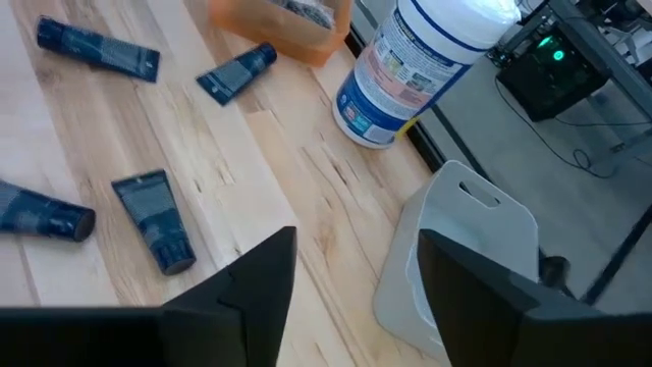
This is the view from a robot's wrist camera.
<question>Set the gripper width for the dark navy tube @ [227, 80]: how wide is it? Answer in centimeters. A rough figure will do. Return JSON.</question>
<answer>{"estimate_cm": 4}</answer>
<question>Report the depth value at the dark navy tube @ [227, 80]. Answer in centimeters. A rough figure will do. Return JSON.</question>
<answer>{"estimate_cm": 39}</answer>
